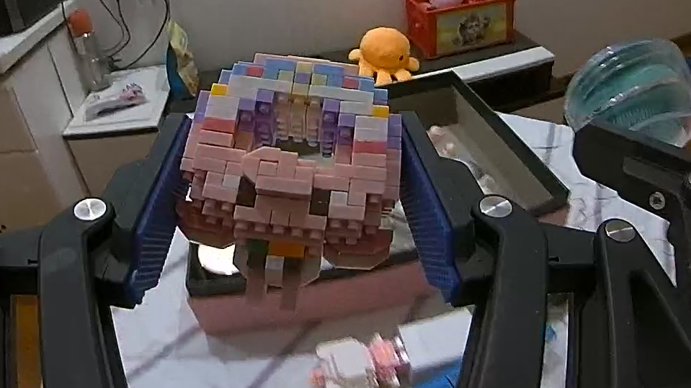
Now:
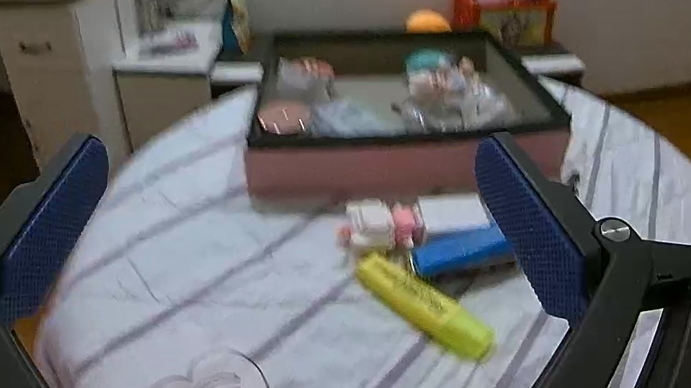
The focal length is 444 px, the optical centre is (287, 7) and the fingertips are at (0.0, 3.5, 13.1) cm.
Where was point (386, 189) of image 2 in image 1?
[361, 312]
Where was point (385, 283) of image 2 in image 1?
out of view
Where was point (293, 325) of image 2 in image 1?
out of view
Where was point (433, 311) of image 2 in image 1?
out of view
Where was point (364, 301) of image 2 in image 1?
out of view
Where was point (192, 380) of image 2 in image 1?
out of view
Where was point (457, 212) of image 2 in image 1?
[444, 338]
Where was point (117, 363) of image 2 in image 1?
out of view
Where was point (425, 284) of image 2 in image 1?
out of view
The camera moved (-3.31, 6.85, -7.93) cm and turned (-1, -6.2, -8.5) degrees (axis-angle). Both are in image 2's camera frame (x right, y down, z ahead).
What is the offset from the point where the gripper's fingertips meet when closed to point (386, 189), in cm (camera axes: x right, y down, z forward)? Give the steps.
In image 1: (361, 312)
Lens distortion: too large to triangulate
Depth ~ 33.3 cm
Right of the camera ~ 8.0 cm
Down from the camera ~ 14.9 cm
From the fingertips = (right, down, depth) - fingertips = (8.0, 14.9, 33.3) - (0.0, 3.5, 13.1) = (8.0, 11.4, 20.2) cm
Would the fingertips close on that exact spot? no
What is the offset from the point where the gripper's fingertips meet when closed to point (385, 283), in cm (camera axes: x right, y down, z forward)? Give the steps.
In image 1: out of view, so can't triangulate
Depth ~ 23.2 cm
Right of the camera ~ 6.0 cm
Down from the camera ~ 17.2 cm
From the fingertips = (right, down, depth) - fingertips = (6.0, 17.2, 23.2) - (0.0, 3.5, 13.1) = (6.0, 13.7, 10.1) cm
Would the fingertips close on that exact spot? no
